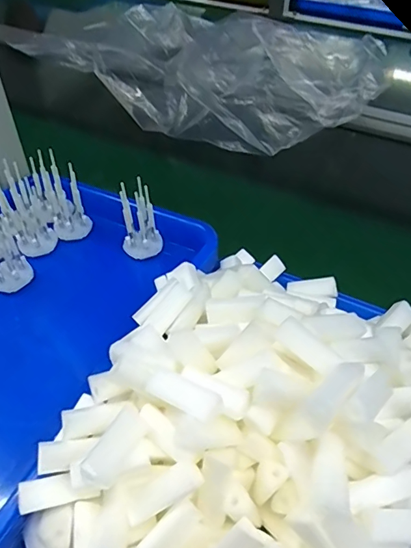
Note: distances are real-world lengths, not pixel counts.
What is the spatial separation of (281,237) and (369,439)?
0.613 meters

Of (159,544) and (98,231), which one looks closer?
(159,544)

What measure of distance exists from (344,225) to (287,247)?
112 millimetres

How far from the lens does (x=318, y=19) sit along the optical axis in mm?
1185

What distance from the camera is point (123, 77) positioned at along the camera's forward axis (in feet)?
2.703

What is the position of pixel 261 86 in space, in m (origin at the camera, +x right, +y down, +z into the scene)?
(0.098, -0.326, 0.771)

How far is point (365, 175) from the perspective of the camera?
0.795 m

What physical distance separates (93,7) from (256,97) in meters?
1.033

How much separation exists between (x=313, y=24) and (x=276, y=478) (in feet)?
4.077

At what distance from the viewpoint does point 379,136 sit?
76.0 cm

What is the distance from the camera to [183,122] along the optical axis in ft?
2.399

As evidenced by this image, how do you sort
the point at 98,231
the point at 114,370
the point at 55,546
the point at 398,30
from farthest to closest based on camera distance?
the point at 398,30 > the point at 98,231 > the point at 114,370 > the point at 55,546

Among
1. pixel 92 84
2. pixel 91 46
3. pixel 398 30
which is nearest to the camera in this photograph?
pixel 91 46

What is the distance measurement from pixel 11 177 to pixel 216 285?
24.1cm

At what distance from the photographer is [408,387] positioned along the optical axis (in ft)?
0.974

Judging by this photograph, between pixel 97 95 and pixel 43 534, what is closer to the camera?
pixel 43 534

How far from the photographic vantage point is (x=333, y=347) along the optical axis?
0.991 feet

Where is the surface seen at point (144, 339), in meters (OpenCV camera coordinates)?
(-0.042, 0.046, 0.311)

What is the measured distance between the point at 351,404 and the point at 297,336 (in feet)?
0.198

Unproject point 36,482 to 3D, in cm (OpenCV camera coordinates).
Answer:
(-10.0, 12.3, 26.5)

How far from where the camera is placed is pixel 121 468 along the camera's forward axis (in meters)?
0.254

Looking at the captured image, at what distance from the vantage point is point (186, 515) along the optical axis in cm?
25.2
